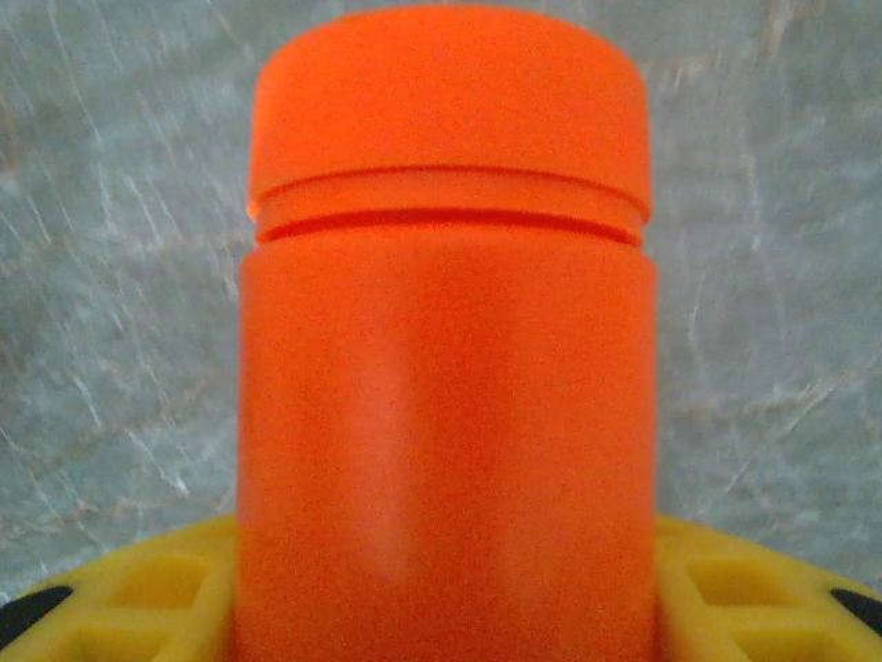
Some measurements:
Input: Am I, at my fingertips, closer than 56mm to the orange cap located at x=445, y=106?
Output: No.
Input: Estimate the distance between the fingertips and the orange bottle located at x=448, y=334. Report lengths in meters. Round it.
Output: 0.05
